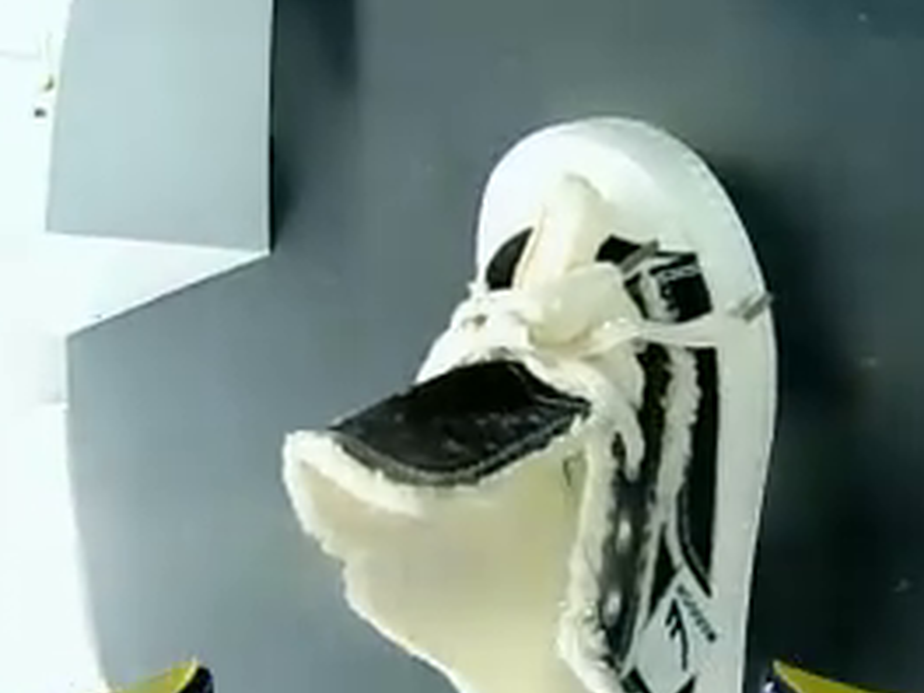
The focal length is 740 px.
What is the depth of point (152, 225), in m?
0.355
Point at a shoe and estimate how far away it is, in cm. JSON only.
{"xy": [621, 369], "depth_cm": 19.2}
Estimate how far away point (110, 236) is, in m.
0.335
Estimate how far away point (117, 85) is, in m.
0.331
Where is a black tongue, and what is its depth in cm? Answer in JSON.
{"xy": [488, 414], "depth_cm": 18.6}
